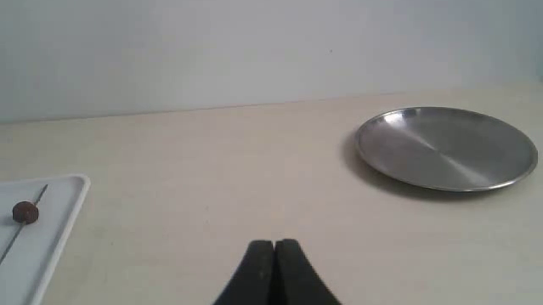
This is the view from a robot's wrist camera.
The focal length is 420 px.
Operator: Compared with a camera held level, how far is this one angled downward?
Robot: 31 deg
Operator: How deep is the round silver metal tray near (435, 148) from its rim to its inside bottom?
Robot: 13 mm
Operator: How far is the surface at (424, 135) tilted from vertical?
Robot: 86 deg
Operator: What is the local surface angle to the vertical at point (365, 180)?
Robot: 90 deg
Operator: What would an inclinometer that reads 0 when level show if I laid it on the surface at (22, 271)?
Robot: 1 deg
